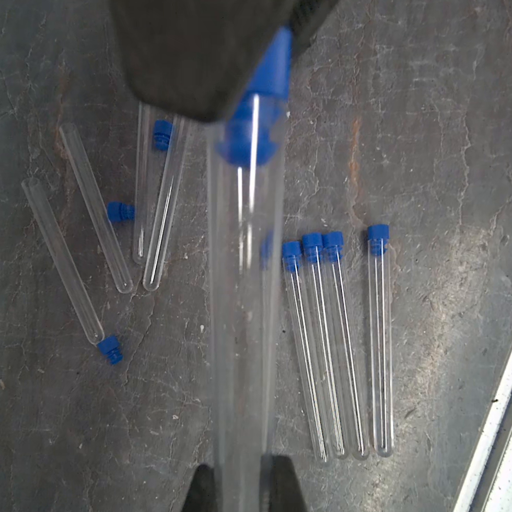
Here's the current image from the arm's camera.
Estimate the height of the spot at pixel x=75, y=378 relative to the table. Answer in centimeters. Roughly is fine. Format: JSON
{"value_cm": 0}
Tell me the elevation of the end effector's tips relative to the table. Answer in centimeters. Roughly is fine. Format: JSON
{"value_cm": 18}
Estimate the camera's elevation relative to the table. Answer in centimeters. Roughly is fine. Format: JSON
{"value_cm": 28}
